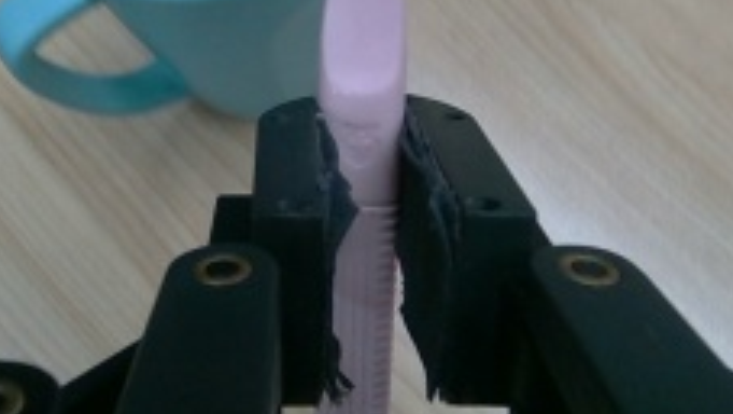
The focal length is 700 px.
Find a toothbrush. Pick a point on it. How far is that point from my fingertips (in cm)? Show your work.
Where the fingertips would meet: at (354, 156), depth ≈ 11.2 cm
Toothbrush: at (363, 8), depth ≈ 10.3 cm
Forward = object depth - fingertip depth = 10.3 - 11.2 = -0.9 cm
Right of the fingertips ≈ 0.1 cm
Down from the fingertips ≈ -2.2 cm
Total distance = sqrt(forward^2 + right^2 + down^2) = sqrt((-0.9)^2 + 0.1^2 + (-2.2)^2) = 2.4 cm
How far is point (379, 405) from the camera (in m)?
0.108
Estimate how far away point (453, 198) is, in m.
0.079
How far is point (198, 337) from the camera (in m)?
0.062
